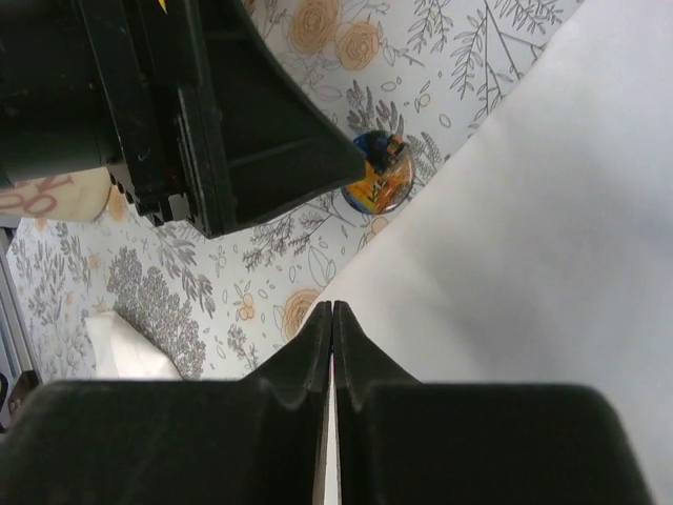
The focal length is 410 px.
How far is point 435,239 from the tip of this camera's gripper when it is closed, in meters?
0.08

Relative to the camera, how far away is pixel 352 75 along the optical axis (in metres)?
0.23

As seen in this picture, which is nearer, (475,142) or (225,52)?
(225,52)

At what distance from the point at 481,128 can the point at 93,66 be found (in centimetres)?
15.5

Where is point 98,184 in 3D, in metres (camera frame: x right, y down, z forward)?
(-0.215, -0.065, 0.370)

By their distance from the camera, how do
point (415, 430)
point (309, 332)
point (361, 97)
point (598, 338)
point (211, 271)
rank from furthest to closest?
point (211, 271), point (361, 97), point (598, 338), point (309, 332), point (415, 430)

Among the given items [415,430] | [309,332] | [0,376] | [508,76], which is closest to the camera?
[415,430]

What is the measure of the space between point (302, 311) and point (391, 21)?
0.17 meters

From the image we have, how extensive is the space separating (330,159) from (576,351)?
0.419ft

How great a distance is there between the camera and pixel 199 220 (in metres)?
0.14

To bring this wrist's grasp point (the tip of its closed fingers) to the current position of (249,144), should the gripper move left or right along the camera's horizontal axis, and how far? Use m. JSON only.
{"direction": "left", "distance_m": 0.030}

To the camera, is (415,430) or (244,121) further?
(244,121)

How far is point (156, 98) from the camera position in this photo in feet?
0.45

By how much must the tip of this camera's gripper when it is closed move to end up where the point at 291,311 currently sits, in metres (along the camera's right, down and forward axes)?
(-0.026, 0.014, 0.102)

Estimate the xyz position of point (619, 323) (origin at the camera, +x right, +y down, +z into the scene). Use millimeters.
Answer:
(109, 25, 157)

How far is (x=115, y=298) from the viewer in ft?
1.21

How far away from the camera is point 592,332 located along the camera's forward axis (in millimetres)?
162

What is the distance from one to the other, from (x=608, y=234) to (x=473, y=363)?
0.255 feet

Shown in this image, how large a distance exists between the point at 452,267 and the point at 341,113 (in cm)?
11.0

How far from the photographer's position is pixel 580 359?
0.16 m

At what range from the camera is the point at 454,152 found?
19.8cm

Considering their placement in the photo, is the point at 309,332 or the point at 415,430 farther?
the point at 309,332

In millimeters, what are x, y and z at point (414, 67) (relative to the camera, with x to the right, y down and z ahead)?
(40, -97, 211)

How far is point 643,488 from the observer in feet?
0.10

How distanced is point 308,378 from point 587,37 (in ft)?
0.58

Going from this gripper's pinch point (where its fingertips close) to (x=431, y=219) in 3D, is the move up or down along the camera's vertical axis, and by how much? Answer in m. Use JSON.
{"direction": "up", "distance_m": 0.038}

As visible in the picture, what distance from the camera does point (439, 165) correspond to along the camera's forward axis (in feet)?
0.66
